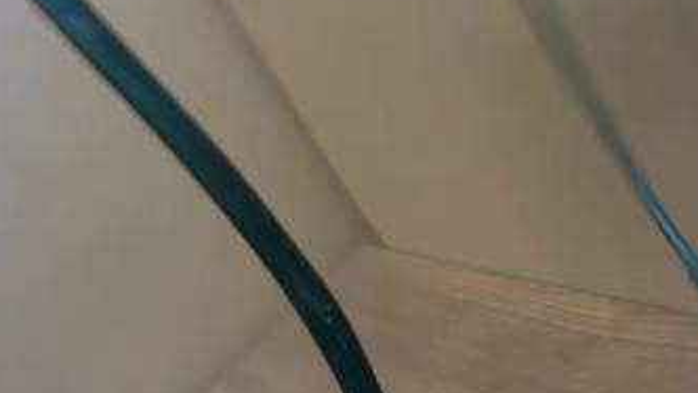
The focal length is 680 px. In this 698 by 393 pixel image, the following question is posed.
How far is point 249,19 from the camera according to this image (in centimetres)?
86.4

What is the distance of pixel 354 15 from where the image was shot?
66.4cm

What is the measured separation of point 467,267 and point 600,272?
228mm

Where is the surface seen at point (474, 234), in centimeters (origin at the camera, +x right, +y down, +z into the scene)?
(14.2, 4.3, 75.7)

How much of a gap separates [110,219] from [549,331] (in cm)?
56.4

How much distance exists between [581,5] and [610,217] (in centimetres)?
19.2

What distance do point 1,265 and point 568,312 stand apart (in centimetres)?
65.4

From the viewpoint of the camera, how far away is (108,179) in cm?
89.1

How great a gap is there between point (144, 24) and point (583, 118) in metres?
0.599

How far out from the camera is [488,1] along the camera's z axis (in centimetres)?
50.3

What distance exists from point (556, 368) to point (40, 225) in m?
0.627

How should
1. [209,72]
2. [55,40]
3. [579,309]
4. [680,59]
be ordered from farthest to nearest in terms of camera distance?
[209,72]
[55,40]
[579,309]
[680,59]

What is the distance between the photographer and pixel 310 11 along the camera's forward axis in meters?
0.726

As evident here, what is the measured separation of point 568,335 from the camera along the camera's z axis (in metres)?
0.615

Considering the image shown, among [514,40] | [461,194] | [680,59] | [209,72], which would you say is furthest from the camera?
[209,72]

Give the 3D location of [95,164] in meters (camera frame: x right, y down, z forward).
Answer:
(-0.309, -0.037, 0.884)

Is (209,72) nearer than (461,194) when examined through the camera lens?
No

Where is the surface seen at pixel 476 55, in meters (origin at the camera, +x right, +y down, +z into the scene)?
(0.105, -0.115, 0.557)

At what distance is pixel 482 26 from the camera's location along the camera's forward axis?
0.528 meters

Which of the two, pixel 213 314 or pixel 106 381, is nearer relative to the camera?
pixel 106 381

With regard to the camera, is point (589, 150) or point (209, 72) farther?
point (209, 72)

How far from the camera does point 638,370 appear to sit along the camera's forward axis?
52.9 centimetres

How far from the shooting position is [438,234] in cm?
82.7
